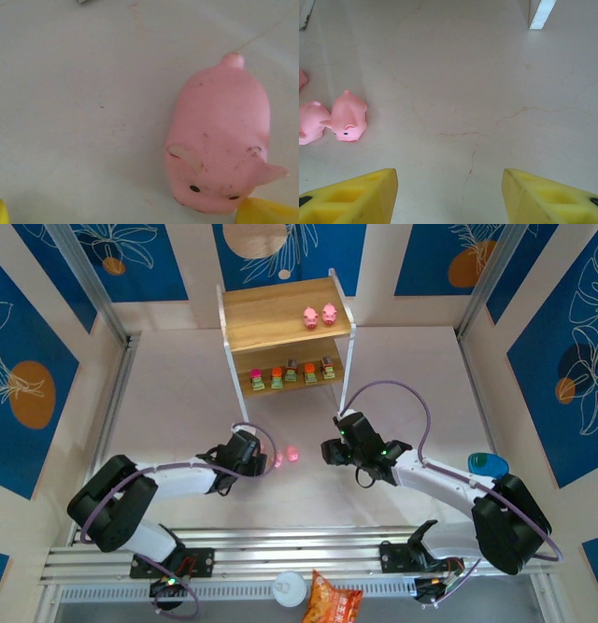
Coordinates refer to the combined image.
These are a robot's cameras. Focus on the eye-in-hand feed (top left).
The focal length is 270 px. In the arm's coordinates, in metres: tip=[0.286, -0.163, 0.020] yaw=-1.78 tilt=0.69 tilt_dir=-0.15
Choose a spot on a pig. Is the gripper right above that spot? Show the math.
Pig: at (217, 143)
Spot straight below the gripper: (122, 210)
Offset right in the picture ≈ 0.028 m
Offset up in the picture ≈ 0.020 m
Picture right, in the arm's axes = (cos(yaw), sin(yaw)) = (cos(-1.78), sin(-1.78)) = (-0.208, -0.978)
Picture up, in the arm's axes = (-sin(yaw), cos(yaw)) = (0.978, -0.208)
Move = offset right × picture right + offset up × picture up = 0.028 × (-0.208, -0.978) + 0.020 × (0.978, -0.208) = (0.014, -0.032) m
Target = tip + move = (0.286, -0.163) + (0.014, -0.032) = (0.300, -0.195) m
Distance to move = √(0.014² + (-0.032)²) = 0.035 m
Lined up (within 0.02 m)? 0.035 ≥ 0.02, so no
